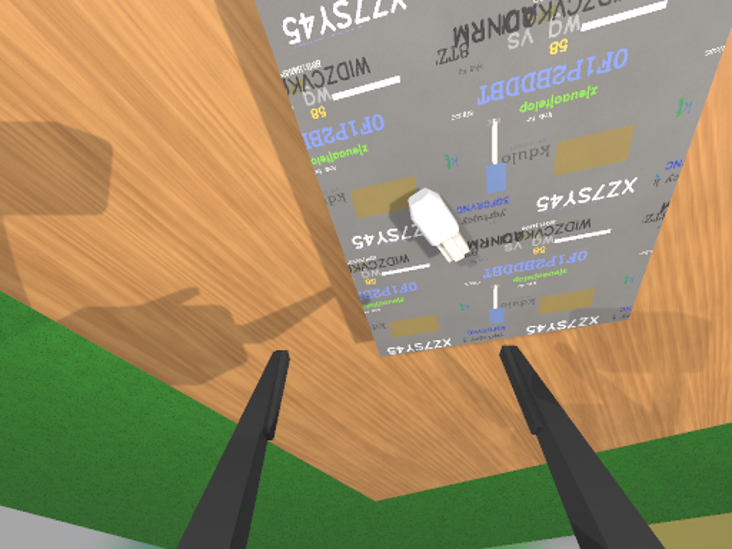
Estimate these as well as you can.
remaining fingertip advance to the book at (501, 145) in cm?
6.4

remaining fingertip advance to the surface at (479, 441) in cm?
8.9

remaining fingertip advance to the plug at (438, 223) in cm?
5.1

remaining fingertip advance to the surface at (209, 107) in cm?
9.0

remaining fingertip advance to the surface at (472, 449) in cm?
8.9

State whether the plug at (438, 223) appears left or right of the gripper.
right

